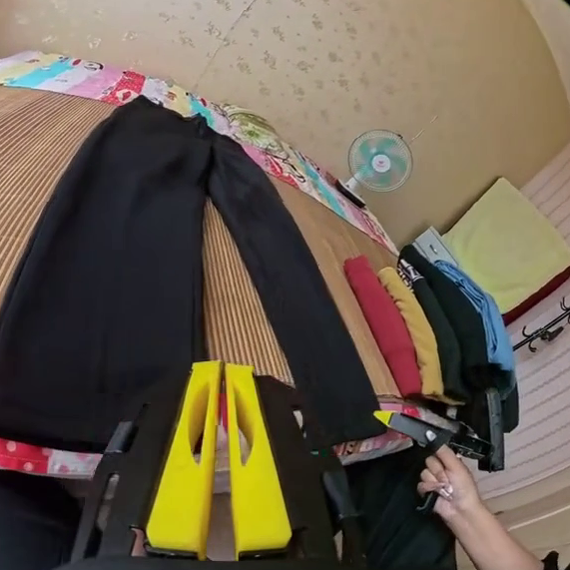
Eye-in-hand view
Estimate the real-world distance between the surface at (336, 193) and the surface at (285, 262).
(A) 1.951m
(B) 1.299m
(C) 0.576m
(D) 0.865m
B
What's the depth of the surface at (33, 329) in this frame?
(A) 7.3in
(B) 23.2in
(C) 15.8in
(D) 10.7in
A
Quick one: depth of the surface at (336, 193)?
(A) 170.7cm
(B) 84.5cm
A
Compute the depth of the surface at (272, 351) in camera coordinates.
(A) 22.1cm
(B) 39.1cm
B
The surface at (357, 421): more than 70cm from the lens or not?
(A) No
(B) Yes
A
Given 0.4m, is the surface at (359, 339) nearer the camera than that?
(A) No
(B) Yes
A
